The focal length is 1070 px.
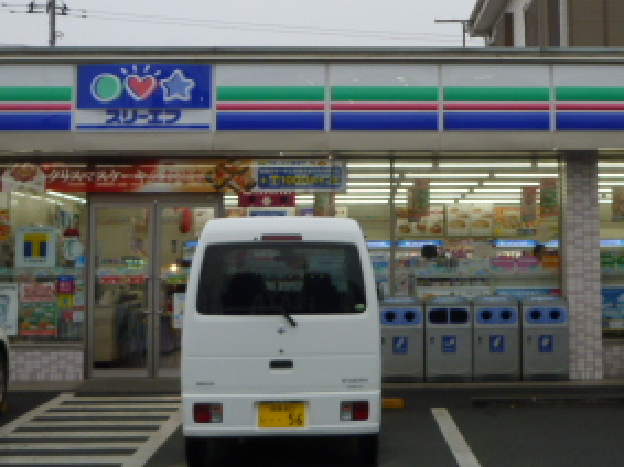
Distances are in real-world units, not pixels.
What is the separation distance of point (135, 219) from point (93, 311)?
1.30 meters

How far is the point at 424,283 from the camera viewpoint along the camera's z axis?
1427 cm

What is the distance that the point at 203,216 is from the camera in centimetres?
1433

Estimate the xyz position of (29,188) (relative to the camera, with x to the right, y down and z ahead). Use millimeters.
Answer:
(-3694, -616, 14524)

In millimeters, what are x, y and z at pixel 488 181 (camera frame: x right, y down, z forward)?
(2355, -689, 14177)

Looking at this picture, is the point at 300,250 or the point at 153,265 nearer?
the point at 300,250

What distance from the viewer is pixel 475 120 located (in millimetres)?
13243

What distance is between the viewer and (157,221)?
14276 mm

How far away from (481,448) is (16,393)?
6.50m

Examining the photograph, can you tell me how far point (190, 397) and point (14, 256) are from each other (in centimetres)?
667

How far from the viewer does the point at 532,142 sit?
43.4 feet

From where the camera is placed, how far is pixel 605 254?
13900 mm

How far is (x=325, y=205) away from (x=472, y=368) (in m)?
2.85

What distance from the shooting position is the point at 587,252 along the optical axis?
13718mm

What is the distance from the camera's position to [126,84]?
534 inches

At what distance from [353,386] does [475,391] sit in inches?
190

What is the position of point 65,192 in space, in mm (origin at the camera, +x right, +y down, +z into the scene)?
(-3231, -556, 14487)

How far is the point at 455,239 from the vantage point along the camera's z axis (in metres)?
14.2

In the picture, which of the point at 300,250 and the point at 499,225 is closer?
the point at 300,250

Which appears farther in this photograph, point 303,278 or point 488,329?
point 488,329

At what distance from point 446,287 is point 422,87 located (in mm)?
2754
